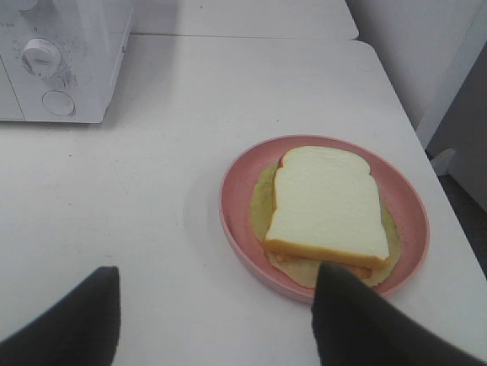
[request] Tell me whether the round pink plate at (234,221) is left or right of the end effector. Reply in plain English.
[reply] Compared with the jaws, the round pink plate at (234,221) is off to the right.
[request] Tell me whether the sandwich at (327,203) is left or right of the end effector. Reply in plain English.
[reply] Compared with the jaws, the sandwich at (327,203) is off to the right.
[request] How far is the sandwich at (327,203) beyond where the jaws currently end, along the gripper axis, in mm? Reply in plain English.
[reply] Along where the gripper points, the separation between its tips and the sandwich at (327,203) is 262 mm.
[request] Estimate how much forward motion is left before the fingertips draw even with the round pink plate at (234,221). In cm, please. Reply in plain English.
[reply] The approach-axis offset between the TCP and the round pink plate at (234,221) is 28.6 cm.
